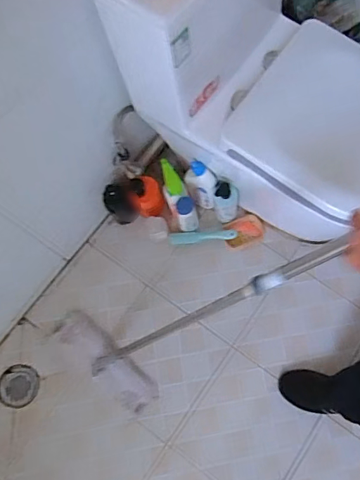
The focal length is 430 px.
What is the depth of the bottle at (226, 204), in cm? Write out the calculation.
Edge pixels: (225, 179), (224, 223)
True size ~ 12.7 cm
Apparent size = sqrt((225 - 224)**2 + (223 - 179)**2) = 44 px
Distance from the camera = focal length * true size / apparent size = 430 * 12.7 / 44 = 124.1 cm
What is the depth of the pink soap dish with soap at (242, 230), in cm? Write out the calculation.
Edge pixels: (226, 243), (264, 225)
True size ~ 13.0 cm
Apparent size = sqrt((264 - 226)**2 + (243 - 225)**2) = 42 px
Distance from the camera = focal length * true size / apparent size = 430 * 13.0 / 42 = 133.1 cm
